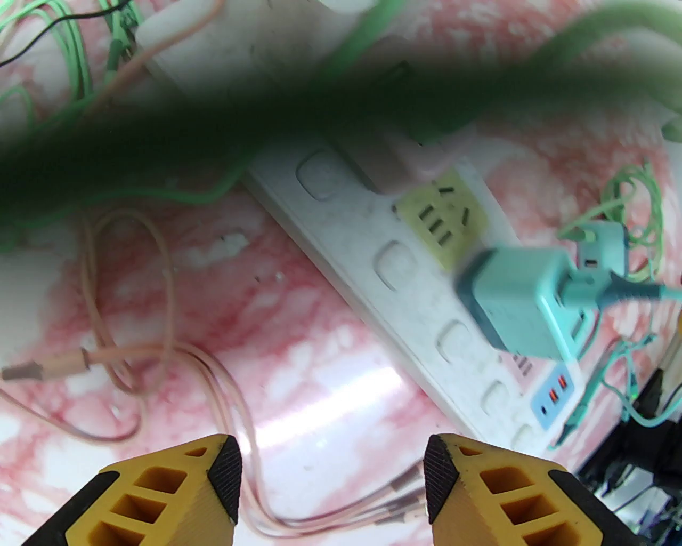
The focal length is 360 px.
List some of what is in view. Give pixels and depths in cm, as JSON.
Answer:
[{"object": "power strip", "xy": [404, 278], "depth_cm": 13.3}, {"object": "teal plug", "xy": [524, 303], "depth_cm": 10.5}]

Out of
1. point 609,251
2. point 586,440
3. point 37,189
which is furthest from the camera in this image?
point 586,440

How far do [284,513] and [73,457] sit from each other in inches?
4.48

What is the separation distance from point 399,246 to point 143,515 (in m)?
0.12

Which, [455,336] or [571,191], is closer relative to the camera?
[455,336]

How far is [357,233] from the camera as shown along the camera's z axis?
12.7cm

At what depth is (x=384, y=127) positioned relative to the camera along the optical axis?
106 millimetres

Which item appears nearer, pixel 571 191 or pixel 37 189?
pixel 37 189

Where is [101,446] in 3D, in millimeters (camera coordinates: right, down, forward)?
(-109, 82, 129)

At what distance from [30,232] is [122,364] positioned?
7.6 centimetres

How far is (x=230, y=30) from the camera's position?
0.11 meters

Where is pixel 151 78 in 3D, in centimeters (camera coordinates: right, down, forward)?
(-8.1, -8.9, 12.8)

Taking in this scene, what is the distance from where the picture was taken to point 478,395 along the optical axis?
14.7cm

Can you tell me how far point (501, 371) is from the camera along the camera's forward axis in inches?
5.92

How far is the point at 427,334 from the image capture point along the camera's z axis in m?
0.14

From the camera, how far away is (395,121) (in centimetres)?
10.5

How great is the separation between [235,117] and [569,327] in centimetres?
13.7

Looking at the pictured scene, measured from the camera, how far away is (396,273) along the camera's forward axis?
0.13m
